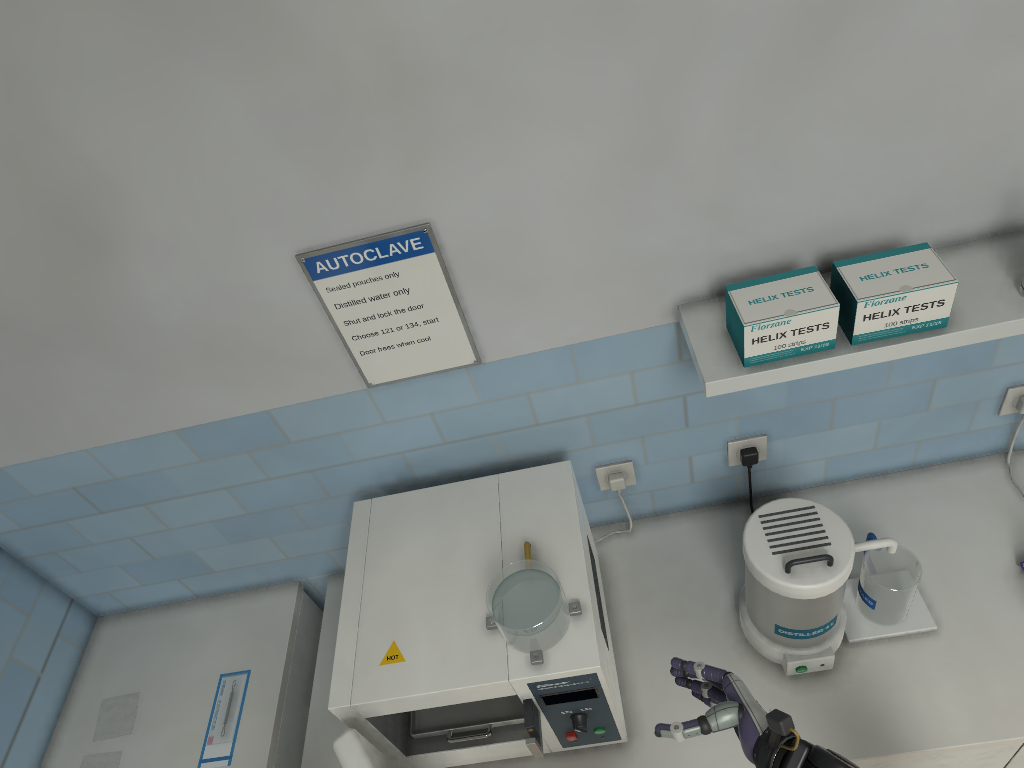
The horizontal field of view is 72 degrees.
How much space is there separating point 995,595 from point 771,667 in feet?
1.52

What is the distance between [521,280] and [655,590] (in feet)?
2.62

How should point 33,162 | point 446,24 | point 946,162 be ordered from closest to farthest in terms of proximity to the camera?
point 446,24 → point 33,162 → point 946,162

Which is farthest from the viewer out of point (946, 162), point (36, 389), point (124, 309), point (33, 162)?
point (36, 389)

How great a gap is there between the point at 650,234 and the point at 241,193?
636 mm

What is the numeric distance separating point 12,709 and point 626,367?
1568mm

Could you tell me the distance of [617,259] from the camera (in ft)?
3.85

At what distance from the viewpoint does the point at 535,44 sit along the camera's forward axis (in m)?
0.93

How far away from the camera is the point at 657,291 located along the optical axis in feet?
4.02

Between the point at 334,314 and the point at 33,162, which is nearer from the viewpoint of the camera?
the point at 33,162

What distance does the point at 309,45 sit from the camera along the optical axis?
0.91 m

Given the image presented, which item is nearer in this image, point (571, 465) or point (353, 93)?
point (353, 93)

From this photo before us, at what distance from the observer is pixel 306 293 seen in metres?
1.19

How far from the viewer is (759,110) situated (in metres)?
1.01

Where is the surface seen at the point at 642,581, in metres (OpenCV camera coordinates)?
(0.295, 0.446, 1.593)

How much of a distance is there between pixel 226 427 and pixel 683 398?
0.92m

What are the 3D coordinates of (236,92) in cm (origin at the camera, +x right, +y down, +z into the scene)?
(-37.1, -39.2, 94.8)

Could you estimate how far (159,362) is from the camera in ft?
4.19

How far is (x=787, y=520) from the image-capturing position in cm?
126.7

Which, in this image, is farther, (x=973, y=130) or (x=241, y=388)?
(x=241, y=388)

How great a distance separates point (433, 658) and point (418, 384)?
0.49 metres

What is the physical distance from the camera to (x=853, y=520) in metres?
1.57

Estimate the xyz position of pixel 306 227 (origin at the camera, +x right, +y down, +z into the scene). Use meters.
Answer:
(-0.320, -0.244, 1.099)
